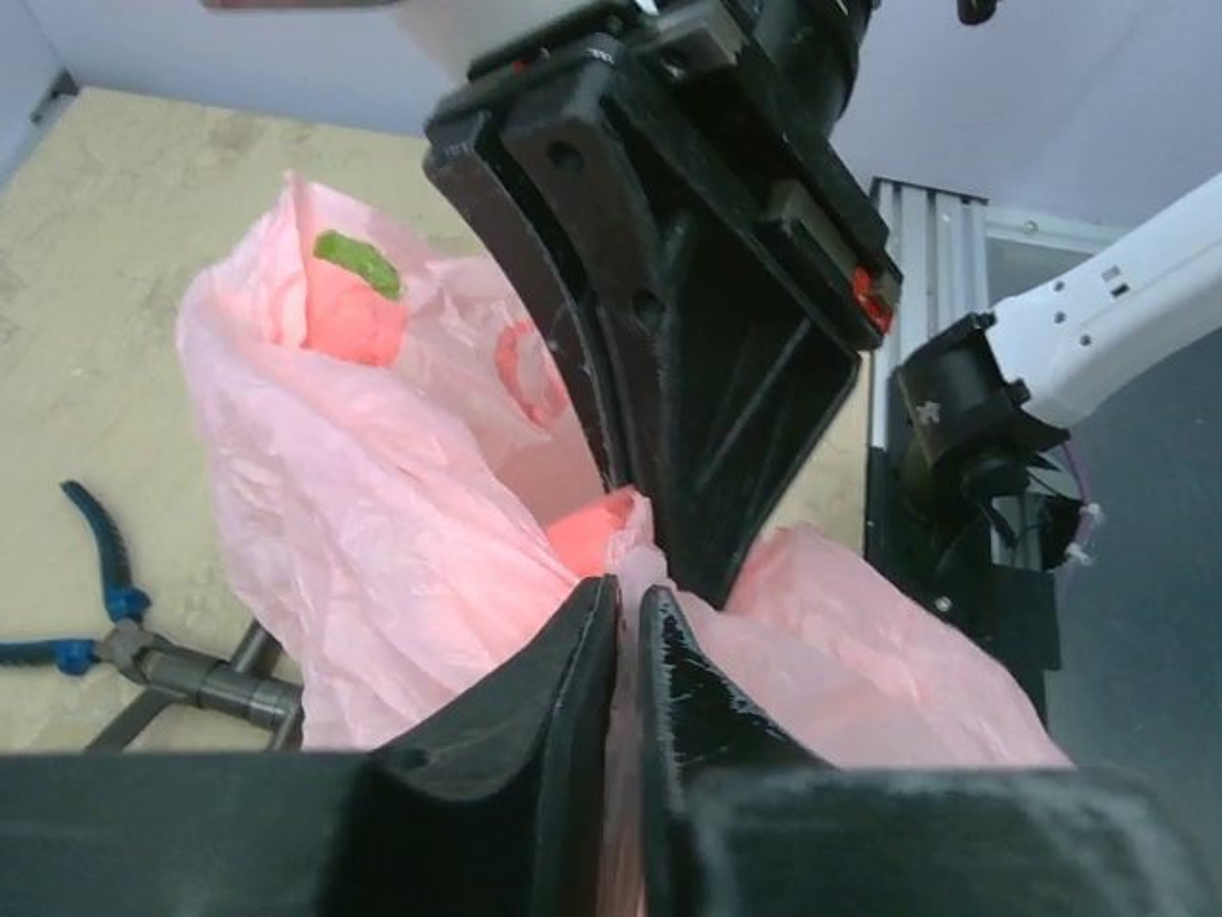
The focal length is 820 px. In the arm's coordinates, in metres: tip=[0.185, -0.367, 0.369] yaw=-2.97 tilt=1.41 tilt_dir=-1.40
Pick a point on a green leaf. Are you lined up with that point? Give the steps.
Green leaf: pixel (358, 264)
Where the gripper would land if lowered vertically: (628, 854)
Offset right in the image ≈ -0.090 m
Offset up in the image ≈ 0.136 m
Image right, in the arm's axes = (cos(yaw), sin(yaw)) = (cos(-2.97), sin(-2.97)) = (-0.985, -0.171)
Image up, in the arm's axes = (-sin(yaw), cos(yaw)) = (0.171, -0.985)
Move = offset right × image right + offset up × image up = -0.090 × (-0.985, -0.171) + 0.136 × (0.171, -0.985) = (0.112, -0.119) m
New position = tip + move = (0.185, -0.367) + (0.112, -0.119) = (0.297, -0.486) m
Distance to move = √(0.112² + (-0.119)²) = 0.163 m
Lined up (within 0.02 m)? 0.163 ≥ 0.02, so no
